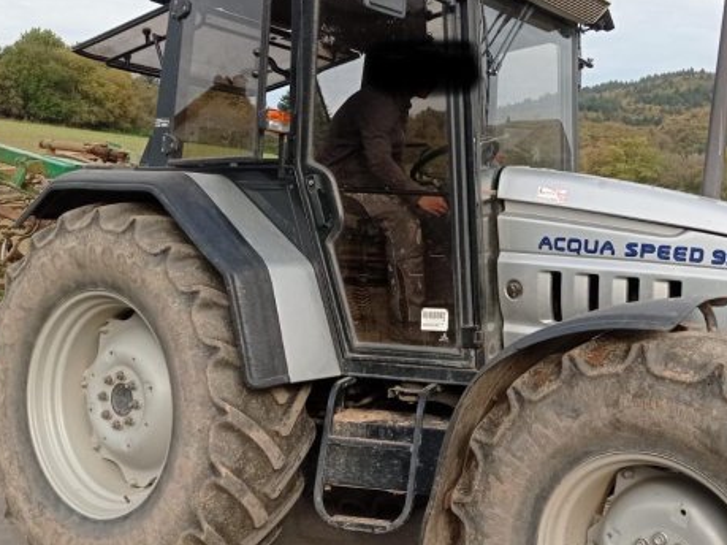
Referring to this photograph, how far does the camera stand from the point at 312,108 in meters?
3.89

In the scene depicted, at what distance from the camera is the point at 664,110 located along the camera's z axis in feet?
80.6

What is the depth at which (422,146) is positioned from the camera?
3738 millimetres

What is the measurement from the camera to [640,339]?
2933 mm

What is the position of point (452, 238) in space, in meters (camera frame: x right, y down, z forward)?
(0.32, -0.12, 3.67)

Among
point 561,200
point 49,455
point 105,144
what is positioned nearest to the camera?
point 561,200

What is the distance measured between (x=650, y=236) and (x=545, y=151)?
0.84 metres

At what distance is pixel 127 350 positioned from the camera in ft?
13.7

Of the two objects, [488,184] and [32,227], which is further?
[32,227]

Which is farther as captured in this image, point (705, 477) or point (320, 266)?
point (320, 266)

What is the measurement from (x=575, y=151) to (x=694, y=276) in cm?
125

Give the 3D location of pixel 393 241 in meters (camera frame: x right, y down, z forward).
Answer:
(0.11, -0.12, 3.83)

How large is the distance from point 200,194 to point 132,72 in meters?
1.64

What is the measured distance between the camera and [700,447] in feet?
8.93

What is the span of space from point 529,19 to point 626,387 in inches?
68.4

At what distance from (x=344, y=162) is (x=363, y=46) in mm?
437

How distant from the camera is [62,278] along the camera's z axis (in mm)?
4198

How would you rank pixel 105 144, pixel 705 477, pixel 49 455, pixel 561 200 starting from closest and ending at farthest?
pixel 705 477, pixel 561 200, pixel 49 455, pixel 105 144

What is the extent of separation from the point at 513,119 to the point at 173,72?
148cm

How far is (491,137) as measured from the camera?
3763 mm

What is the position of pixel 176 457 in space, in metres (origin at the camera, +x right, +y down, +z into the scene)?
(-0.67, 0.66, 3.71)

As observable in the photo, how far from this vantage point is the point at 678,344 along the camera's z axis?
2818 mm

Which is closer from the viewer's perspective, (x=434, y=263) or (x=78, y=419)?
(x=434, y=263)
